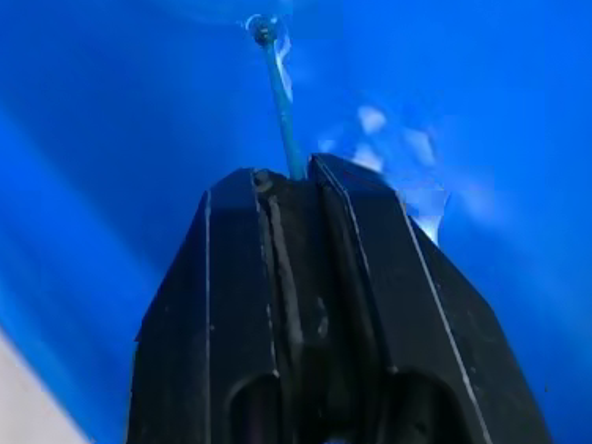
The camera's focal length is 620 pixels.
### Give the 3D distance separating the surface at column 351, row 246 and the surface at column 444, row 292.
The surface at column 444, row 292 lies at a distance from the surface at column 351, row 246 of about 10mm.

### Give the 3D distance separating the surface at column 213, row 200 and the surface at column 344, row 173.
Measured point to point, the surface at column 213, row 200 and the surface at column 344, row 173 are 17mm apart.

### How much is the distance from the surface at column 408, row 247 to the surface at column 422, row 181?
The vector from the surface at column 408, row 247 to the surface at column 422, row 181 has a length of 87mm.

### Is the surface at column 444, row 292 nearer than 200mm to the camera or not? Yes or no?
yes

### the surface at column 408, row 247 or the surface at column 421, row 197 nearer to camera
Out of the surface at column 408, row 247 and the surface at column 421, row 197, closest to the camera is the surface at column 408, row 247.

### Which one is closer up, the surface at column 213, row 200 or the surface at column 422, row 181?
From the camera's viewpoint, the closer of the surface at column 213, row 200 and the surface at column 422, row 181 is the surface at column 213, row 200.

